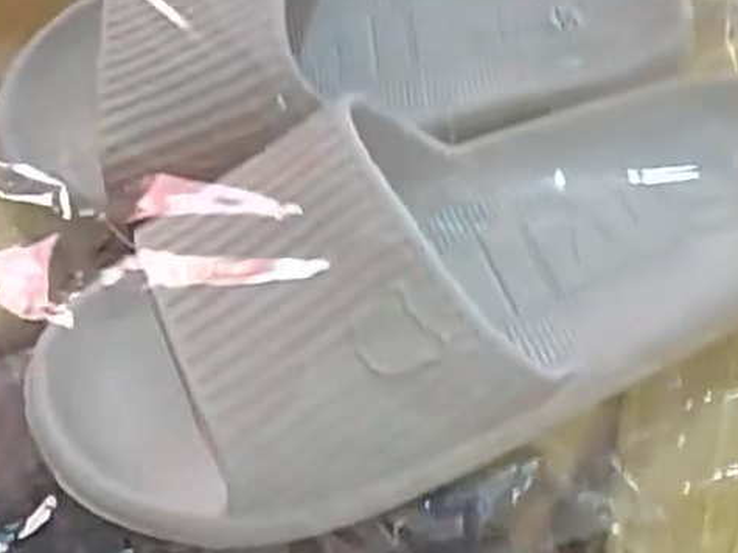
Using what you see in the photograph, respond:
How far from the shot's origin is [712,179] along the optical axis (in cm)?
30.3

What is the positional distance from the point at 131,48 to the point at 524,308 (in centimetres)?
18.8

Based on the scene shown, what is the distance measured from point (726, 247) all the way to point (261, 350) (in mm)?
145

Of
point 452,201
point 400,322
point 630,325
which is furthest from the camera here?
point 452,201

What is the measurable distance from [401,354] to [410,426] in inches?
0.86

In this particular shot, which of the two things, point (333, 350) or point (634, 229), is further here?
point (634, 229)

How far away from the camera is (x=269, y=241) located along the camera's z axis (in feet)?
0.90

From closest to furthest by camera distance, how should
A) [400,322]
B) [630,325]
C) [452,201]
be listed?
[400,322]
[630,325]
[452,201]

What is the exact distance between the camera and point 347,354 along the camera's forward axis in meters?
0.26

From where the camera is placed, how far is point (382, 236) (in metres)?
0.26

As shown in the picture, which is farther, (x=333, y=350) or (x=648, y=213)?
(x=648, y=213)

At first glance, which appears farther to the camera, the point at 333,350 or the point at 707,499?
the point at 707,499

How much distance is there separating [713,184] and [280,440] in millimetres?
158

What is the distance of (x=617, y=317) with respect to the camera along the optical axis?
0.29 metres

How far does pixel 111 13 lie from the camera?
369 mm

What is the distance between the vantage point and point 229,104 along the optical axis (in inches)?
15.09

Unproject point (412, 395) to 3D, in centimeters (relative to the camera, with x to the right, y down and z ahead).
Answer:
(1.2, 3.3, 26.3)

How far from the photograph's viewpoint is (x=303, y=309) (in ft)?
0.87

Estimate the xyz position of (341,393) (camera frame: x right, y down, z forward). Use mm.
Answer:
(-7, 32, 264)

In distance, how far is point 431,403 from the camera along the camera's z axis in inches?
10.39

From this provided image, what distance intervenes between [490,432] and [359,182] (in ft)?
0.27

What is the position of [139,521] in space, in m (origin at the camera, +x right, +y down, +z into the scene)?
(-0.067, 0.071, 0.285)
